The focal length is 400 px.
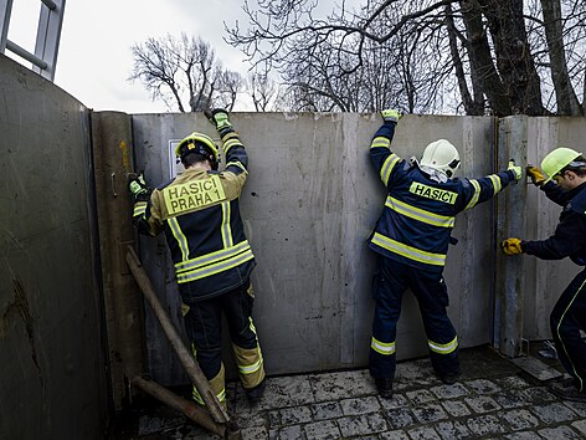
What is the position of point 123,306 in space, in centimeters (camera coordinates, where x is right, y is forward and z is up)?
(-127, 307, -65)

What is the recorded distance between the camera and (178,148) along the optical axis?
2.97 meters

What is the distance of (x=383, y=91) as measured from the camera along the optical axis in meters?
11.8

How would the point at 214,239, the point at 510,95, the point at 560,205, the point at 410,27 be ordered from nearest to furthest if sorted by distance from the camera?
the point at 214,239, the point at 560,205, the point at 510,95, the point at 410,27

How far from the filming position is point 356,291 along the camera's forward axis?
351 cm

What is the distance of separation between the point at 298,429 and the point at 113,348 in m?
1.50

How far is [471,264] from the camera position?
3.69 m

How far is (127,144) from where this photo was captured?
305cm

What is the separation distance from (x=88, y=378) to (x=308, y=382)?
167 centimetres

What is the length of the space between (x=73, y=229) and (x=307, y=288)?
1.82 m

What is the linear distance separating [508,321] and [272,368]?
220 centimetres

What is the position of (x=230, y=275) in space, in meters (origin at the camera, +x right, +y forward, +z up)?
(-0.43, 2.80, -0.38)

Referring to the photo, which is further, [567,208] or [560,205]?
[560,205]

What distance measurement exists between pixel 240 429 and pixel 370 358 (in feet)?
3.79

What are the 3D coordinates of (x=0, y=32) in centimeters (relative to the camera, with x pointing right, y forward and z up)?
(-185, 264, 119)

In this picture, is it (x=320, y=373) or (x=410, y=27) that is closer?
(x=320, y=373)

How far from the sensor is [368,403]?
3.06 m

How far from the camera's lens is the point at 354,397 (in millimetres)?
3155

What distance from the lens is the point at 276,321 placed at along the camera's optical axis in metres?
3.44

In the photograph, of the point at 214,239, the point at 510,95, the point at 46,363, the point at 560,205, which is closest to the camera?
the point at 46,363

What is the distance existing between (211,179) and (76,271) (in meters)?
0.99

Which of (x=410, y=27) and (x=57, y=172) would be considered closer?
(x=57, y=172)

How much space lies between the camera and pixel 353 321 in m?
3.53
